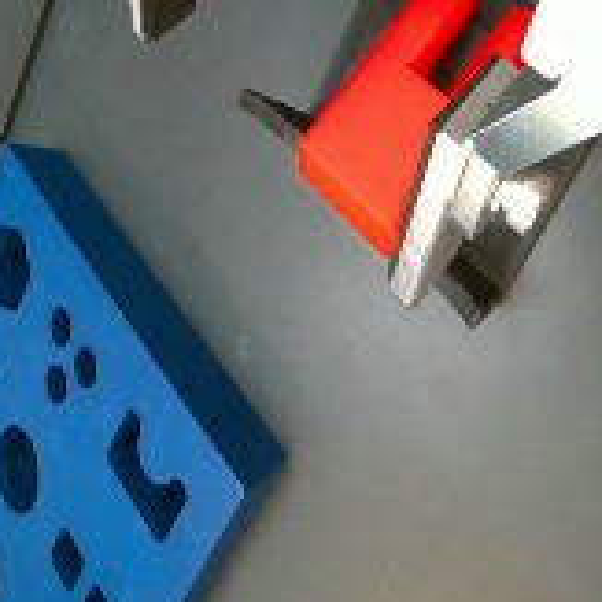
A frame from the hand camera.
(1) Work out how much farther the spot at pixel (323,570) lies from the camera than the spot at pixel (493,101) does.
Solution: ~225 millimetres
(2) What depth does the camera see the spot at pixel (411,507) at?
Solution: ~307 millimetres
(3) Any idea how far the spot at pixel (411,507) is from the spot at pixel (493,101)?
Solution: ~228 millimetres
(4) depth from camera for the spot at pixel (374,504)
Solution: ~315 millimetres
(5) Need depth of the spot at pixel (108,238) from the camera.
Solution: ~357 millimetres
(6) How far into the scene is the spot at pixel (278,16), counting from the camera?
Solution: ~319 millimetres
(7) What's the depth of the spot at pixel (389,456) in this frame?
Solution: ~310 millimetres
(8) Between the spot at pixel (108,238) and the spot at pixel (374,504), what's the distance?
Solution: ~198 millimetres
